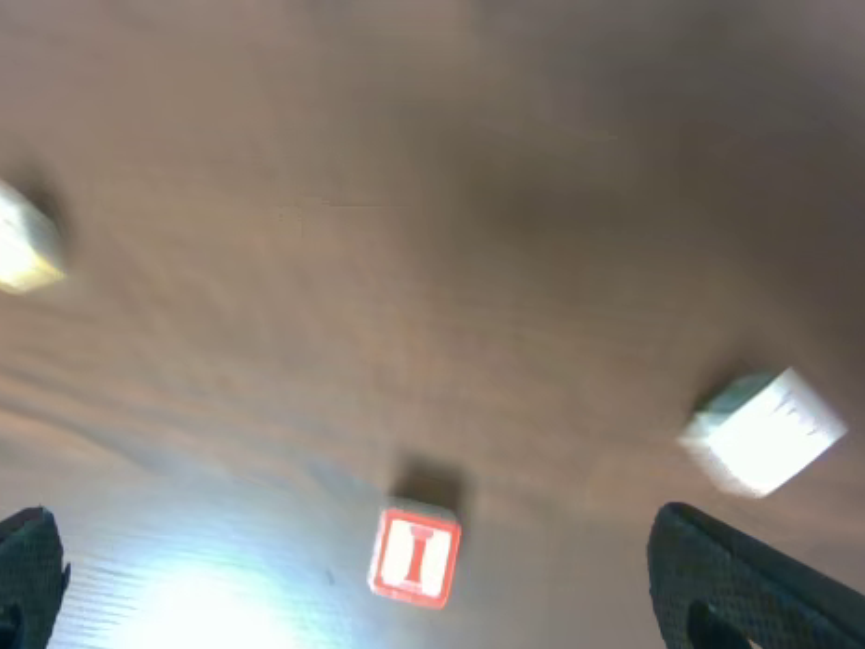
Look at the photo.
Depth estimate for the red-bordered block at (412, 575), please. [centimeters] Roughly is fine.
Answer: roughly 24 cm
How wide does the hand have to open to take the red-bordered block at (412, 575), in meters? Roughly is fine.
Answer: roughly 0.03 m
